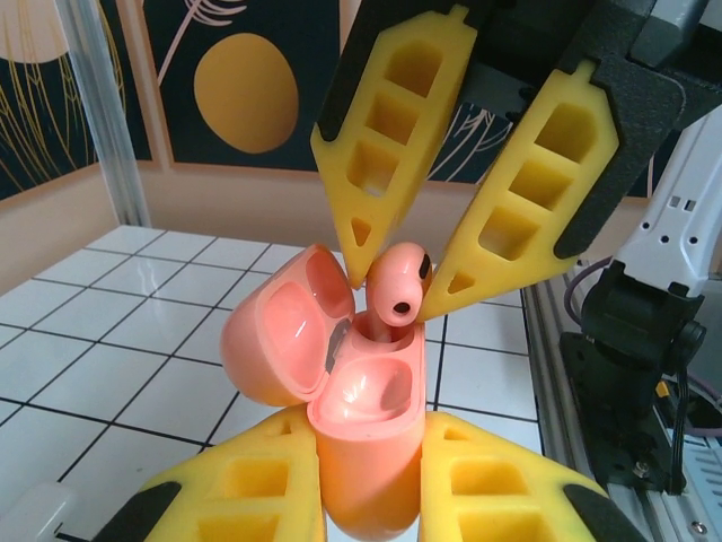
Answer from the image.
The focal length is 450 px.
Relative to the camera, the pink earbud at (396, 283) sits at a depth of 10.2 cm.
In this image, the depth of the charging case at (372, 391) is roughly 9.0 cm.
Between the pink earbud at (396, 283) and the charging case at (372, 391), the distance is 2.5 cm.
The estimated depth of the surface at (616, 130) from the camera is 9.1 cm.
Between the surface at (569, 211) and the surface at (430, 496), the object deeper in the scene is the surface at (569, 211).
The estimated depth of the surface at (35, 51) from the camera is 63.8 cm.
